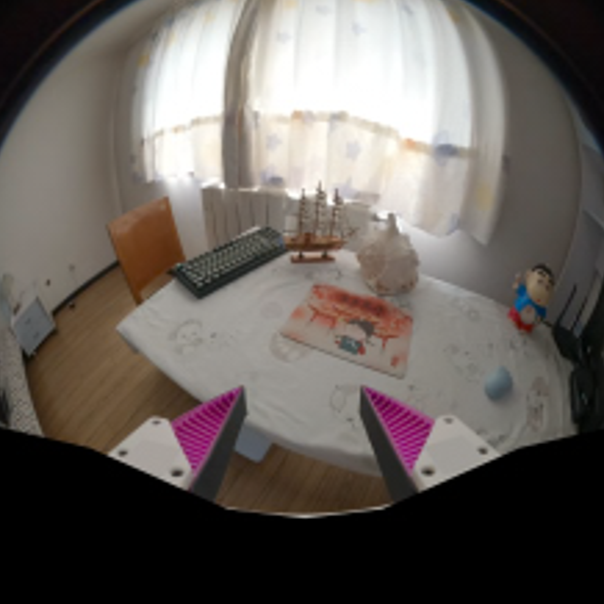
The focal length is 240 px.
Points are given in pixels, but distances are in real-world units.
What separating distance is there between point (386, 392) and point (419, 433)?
1.094 feet

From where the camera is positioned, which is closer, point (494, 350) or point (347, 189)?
point (494, 350)

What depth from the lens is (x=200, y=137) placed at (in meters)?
0.860

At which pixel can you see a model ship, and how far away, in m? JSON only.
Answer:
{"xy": [320, 225], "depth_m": 0.634}

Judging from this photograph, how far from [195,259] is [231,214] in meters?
0.585

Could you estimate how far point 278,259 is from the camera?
702mm

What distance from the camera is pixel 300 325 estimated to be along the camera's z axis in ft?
1.655

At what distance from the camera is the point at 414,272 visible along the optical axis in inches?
24.45

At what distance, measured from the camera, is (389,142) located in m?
0.693

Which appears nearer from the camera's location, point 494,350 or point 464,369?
point 464,369

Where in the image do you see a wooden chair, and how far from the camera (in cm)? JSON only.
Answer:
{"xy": [145, 247], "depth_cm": 89.3}

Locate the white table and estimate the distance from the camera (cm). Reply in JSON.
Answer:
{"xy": [245, 336], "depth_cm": 47.1}

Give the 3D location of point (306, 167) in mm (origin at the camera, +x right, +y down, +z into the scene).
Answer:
(15, -513, 828)

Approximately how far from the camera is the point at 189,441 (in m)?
0.086

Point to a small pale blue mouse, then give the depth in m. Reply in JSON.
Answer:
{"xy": [497, 386], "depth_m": 0.352}

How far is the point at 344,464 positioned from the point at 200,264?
553mm

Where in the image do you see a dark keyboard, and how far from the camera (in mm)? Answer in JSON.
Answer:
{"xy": [228, 259], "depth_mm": 618}

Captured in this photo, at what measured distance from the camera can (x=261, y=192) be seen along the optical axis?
37.45 inches

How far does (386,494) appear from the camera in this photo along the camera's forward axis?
2.588ft

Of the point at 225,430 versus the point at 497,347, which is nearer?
the point at 225,430

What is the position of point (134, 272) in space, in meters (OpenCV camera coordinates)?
(-0.733, -0.124, 0.867)

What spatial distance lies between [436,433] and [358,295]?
526 mm
